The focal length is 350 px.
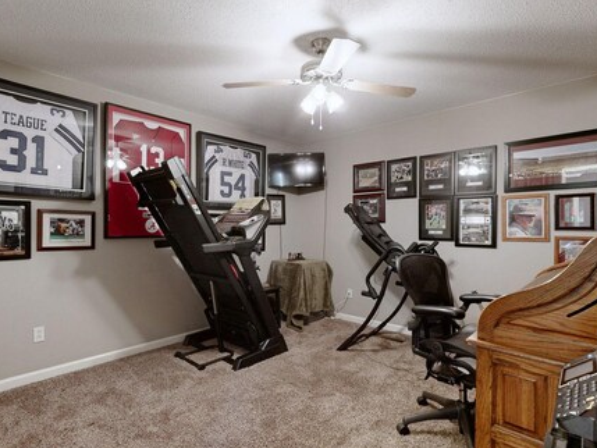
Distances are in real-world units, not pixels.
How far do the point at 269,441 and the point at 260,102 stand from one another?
289 centimetres

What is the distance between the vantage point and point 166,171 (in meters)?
2.46

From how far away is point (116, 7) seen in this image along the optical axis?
1962mm

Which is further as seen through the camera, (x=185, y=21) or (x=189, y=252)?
(x=189, y=252)

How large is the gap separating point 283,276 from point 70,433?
2.69m

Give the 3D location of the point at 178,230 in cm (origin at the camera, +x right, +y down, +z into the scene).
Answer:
(-103, 5, 290)

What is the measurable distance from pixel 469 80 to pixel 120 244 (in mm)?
3441

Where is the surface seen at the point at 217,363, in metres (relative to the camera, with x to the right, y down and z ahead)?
(-0.73, 1.25, 3.06)

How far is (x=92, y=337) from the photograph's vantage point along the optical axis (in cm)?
298

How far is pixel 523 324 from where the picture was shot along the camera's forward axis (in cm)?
117

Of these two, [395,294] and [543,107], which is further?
[395,294]

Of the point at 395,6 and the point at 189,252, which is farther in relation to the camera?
the point at 189,252

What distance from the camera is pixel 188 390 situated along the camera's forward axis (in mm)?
2567

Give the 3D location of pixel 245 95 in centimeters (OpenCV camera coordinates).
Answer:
(-52, -122, 329)

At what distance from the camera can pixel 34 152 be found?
2.66 m

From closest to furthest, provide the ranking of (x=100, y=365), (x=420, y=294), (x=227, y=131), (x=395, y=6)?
(x=395, y=6), (x=420, y=294), (x=100, y=365), (x=227, y=131)

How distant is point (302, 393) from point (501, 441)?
1609mm

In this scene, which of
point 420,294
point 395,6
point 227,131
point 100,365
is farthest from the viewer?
point 227,131

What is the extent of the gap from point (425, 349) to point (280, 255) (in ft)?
9.59

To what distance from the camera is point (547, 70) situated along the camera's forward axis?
2880mm

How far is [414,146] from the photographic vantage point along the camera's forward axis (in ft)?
13.2

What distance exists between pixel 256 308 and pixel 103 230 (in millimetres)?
1573

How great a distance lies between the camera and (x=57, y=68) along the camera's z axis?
2700 mm
